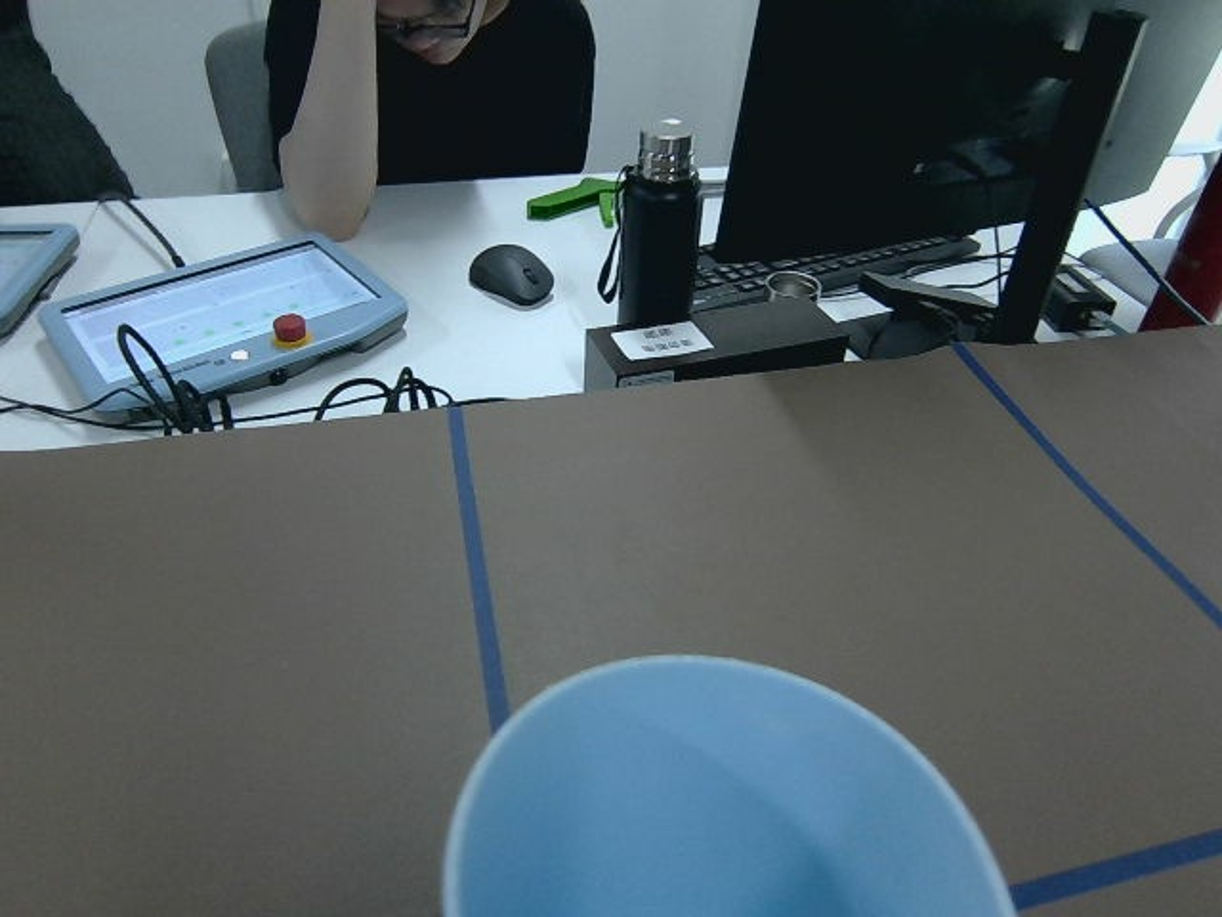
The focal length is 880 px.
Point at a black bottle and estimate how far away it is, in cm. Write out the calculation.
Pixel: (659, 214)
Edge pixels: (656, 323), (664, 120)
Size in the image = √((664 − 656)² + (323 − 120)²) = 203 px
True size ≈ 15.8 cm
Depth = focal length × true size ÷ size in the image = 880 × 15.8 ÷ 203 = 68.5 cm
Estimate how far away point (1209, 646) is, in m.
0.448
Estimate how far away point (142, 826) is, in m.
0.326
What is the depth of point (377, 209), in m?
1.084
